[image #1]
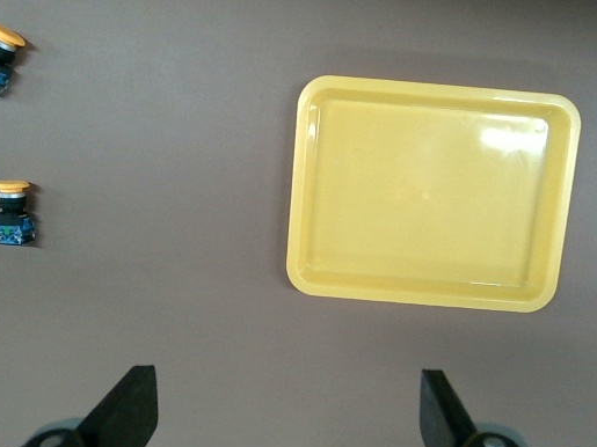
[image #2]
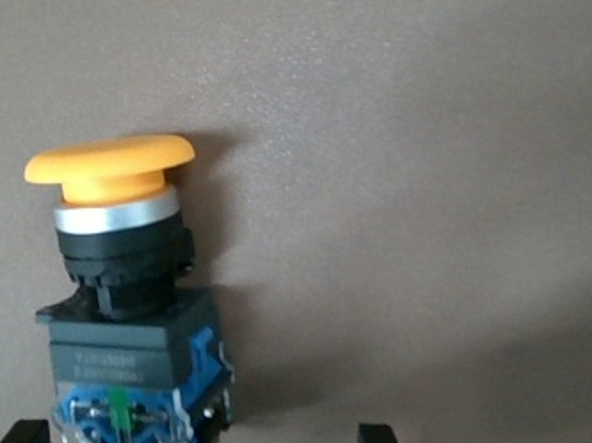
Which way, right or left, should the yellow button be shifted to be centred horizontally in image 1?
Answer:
Right.
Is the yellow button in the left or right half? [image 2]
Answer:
Left.
